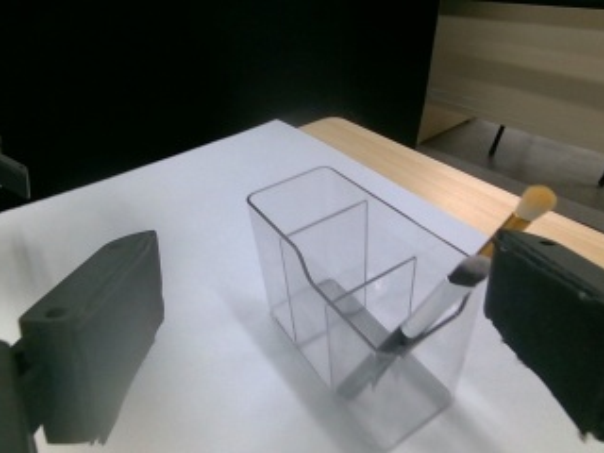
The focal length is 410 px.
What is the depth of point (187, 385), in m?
0.260
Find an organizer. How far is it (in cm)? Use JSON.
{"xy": [357, 263], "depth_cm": 26.2}
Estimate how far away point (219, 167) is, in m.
0.496
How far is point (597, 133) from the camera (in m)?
1.144
